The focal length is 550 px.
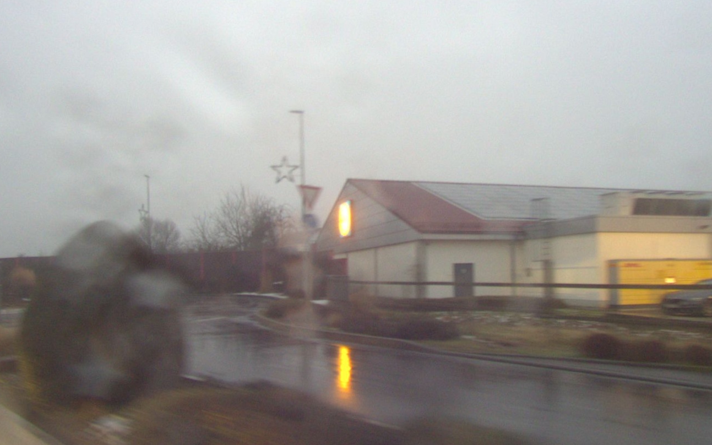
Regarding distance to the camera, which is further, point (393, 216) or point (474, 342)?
point (393, 216)

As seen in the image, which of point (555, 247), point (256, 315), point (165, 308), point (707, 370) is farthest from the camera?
point (555, 247)

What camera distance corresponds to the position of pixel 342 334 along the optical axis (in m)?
12.2

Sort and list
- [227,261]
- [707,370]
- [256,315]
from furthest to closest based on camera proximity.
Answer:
[227,261]
[256,315]
[707,370]

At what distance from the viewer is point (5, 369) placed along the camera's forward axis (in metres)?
8.26

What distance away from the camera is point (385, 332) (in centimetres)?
1155

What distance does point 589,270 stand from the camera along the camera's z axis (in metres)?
24.7

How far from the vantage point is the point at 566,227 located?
85.6 feet

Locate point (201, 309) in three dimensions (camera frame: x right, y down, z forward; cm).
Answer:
(-167, 91, 584)

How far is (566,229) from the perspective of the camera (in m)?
25.9

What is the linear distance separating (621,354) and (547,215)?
18.7 meters

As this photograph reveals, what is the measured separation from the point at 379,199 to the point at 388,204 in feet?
3.44

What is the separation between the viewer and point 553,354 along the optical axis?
9582mm

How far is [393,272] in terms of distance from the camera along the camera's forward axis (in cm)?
3124

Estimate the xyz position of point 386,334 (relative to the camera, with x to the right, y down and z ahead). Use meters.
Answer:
(0.64, 2.34, 11.68)

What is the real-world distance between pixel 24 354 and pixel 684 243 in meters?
26.5

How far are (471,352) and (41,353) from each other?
7.32m

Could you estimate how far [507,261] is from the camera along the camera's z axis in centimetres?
2924

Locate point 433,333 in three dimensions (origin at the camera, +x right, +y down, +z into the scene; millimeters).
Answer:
(1568, 2199, 11108)

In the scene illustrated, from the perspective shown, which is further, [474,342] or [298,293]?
[298,293]

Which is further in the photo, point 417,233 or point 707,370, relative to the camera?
point 417,233

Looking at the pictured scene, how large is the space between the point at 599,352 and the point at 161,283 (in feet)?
23.3

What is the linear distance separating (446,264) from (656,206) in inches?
404
